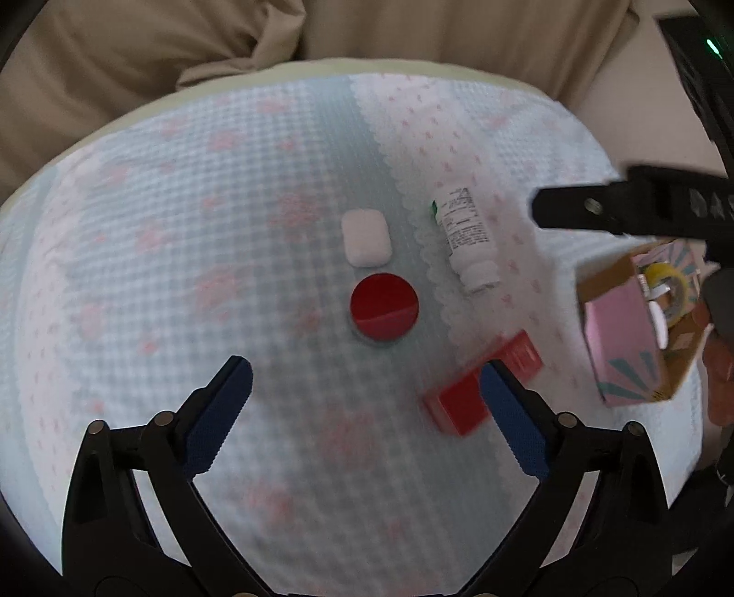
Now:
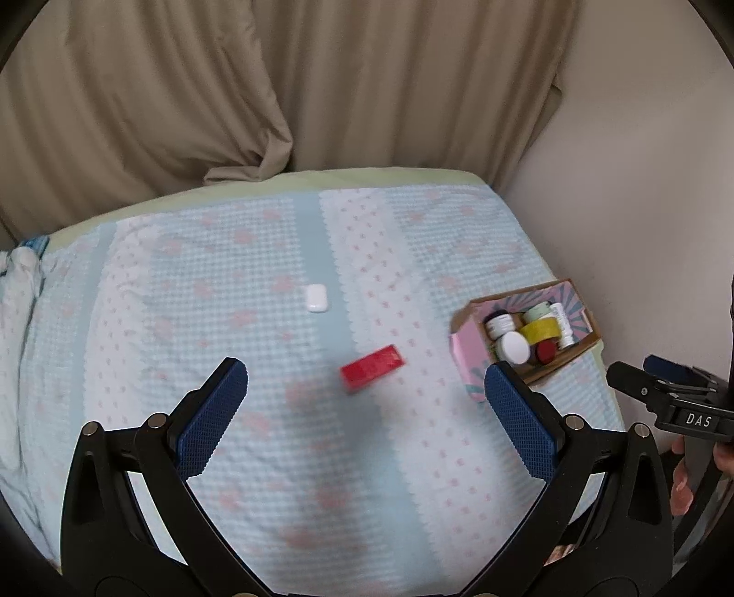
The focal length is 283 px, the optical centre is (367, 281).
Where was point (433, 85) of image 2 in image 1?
out of view
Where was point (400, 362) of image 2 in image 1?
[539, 361]
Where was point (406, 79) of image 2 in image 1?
out of view
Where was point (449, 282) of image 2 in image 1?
hidden
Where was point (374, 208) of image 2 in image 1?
[436, 101]
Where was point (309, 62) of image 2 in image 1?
out of view
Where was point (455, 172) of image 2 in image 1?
[519, 82]
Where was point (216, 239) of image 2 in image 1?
[179, 151]
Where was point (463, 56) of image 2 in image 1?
out of view
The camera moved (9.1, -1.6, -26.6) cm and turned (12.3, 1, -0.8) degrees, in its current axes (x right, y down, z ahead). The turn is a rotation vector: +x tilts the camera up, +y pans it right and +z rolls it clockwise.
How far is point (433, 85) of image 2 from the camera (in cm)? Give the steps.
In image 1: out of view, so can't triangulate
Estimated depth ≈ 68.7 cm
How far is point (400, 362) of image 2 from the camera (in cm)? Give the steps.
In image 1: (539, 361)
Lens distortion: too large to triangulate
Estimated depth ≈ 45.9 cm
